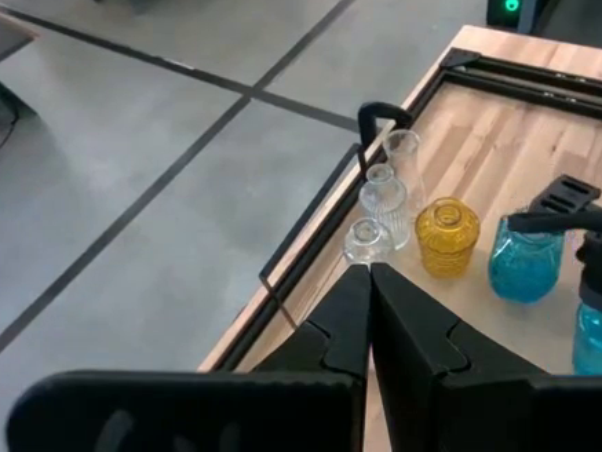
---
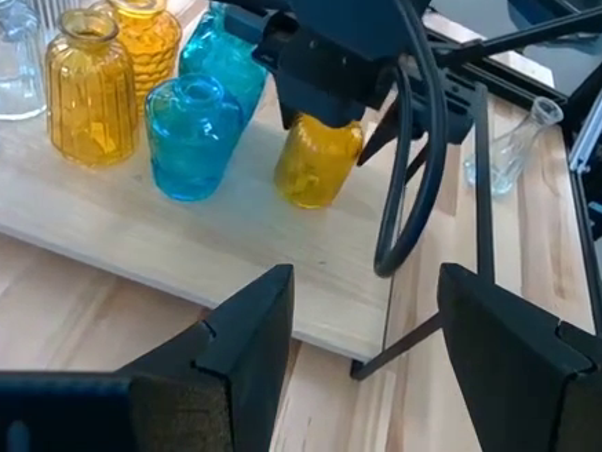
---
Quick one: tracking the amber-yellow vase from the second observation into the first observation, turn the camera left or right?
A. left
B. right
B
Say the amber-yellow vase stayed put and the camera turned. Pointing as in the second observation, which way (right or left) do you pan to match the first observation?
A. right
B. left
B
